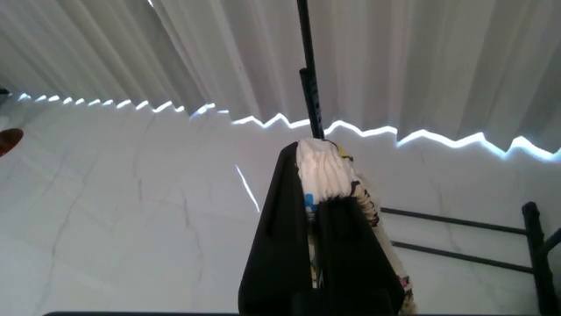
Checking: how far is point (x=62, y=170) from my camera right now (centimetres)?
Approximately 182.4 cm

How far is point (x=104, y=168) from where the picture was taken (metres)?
Approximately 1.749 m

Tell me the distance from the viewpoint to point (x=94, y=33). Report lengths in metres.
Approximately 1.695 m

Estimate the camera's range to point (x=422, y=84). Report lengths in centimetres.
Approximately 121.9 cm

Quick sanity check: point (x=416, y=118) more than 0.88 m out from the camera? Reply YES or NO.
YES

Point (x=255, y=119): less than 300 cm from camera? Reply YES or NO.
YES

